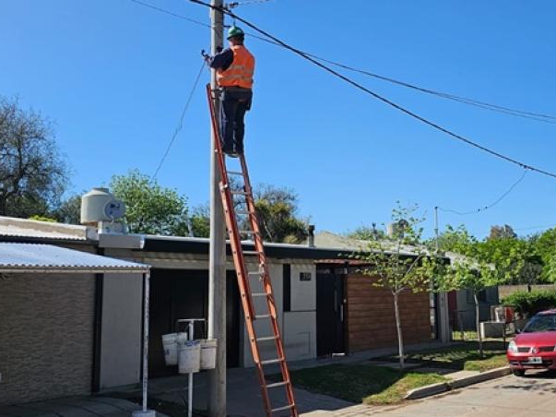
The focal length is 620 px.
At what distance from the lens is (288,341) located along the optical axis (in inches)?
633

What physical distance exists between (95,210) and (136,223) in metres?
33.1

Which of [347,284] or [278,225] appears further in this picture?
[278,225]

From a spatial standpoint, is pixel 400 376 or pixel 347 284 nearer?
pixel 400 376

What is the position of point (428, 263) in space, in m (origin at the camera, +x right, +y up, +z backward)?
(3.85, -1.41, -15.67)

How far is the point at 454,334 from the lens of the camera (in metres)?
25.9

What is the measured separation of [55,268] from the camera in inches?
345

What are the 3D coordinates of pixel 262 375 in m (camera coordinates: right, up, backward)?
(-0.20, -2.20, -8.14)

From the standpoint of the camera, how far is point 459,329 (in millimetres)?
27735

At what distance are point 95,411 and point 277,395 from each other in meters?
3.52

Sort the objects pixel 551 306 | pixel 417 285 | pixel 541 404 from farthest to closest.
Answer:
pixel 551 306
pixel 417 285
pixel 541 404

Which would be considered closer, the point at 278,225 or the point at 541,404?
the point at 541,404

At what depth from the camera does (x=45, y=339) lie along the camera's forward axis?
37.4 ft

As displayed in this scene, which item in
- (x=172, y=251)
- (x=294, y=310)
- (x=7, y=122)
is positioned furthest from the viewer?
(x=7, y=122)

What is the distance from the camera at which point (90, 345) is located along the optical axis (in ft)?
39.4

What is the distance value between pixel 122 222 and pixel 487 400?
8424 mm

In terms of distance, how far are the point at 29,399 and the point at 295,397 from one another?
4.77 meters

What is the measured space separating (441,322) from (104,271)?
50.0ft

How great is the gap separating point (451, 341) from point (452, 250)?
19.7 feet

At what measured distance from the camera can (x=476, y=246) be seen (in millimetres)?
17374

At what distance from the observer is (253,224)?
9193mm

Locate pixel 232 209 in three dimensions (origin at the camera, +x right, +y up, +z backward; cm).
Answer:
(-66, -2, -914)

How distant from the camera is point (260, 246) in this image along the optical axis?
29.6ft
